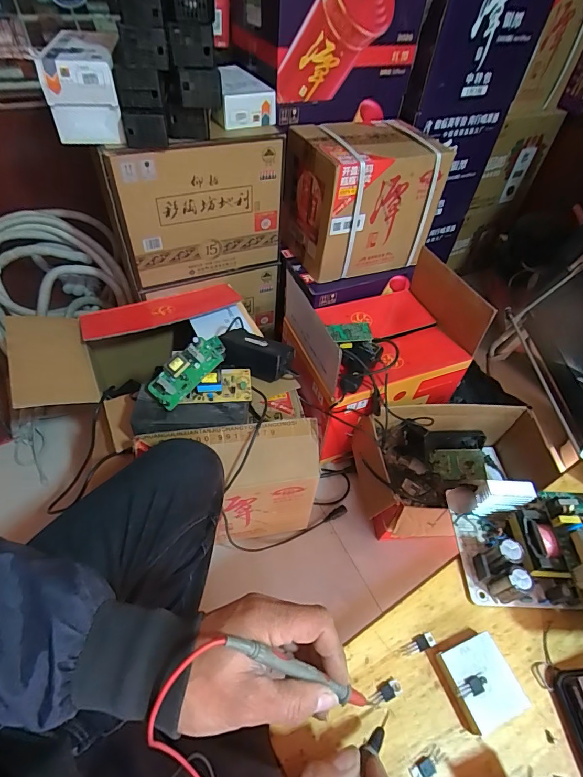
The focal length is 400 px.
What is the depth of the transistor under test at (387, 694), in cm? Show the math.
Opposite edges: (370, 703), (400, 683)
Real size ≈ 2.8 cm
Size in the image = √((400 − 370)² + (703 − 683)²) = 36 px
Distance from the camera = focal length × real size ÷ size in the image = 400 × 2.8 ÷ 36 = 31.1 cm
